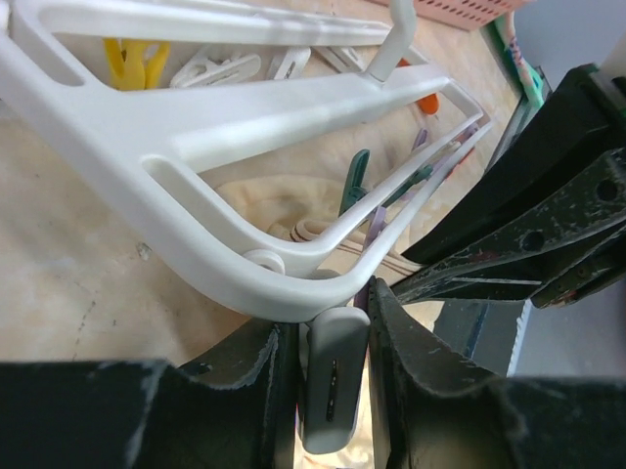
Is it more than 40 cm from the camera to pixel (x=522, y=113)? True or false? true
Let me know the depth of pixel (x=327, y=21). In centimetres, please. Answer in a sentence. The distance from the camera to pixel (x=327, y=21) is 26 cm.
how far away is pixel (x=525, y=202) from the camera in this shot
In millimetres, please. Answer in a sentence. The z-distance from the camera to pixel (x=525, y=202) is 169 mm.
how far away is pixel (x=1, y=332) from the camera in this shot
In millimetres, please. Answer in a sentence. From the lens, pixel (x=1, y=332) is about 166 mm away.
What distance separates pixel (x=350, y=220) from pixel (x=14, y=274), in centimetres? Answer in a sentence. The real-world distance between pixel (x=350, y=220) and pixel (x=14, y=274) is approximately 14 cm.
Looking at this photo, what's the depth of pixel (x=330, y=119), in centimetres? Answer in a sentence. From the viewpoint of this photo, pixel (x=330, y=119) is 20 cm away.
